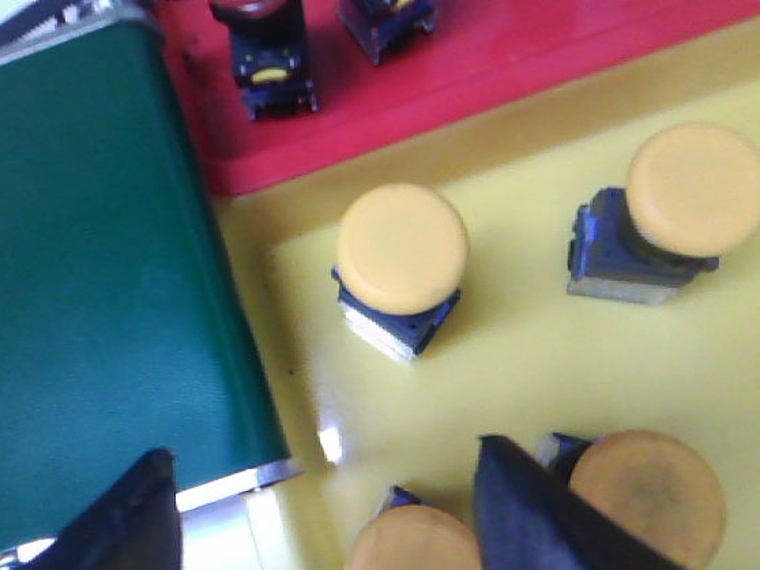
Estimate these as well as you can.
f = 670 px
Would you need to slide right to line up with the red tray near column 492, row 53?
Yep

For the yellow tray near column 531, row 360, what's the left/right correction for the gripper? Tell me briefly.
That's 76 mm right.

Robot self-check: advance 430 mm in gripper direction; still short of the red tray near column 492, row 53?
Nope

Wrist camera view: which way, up or down, to aim the gripper at the red tray near column 492, row 53? Tell me briefly.
Up, toward the red tray near column 492, row 53.

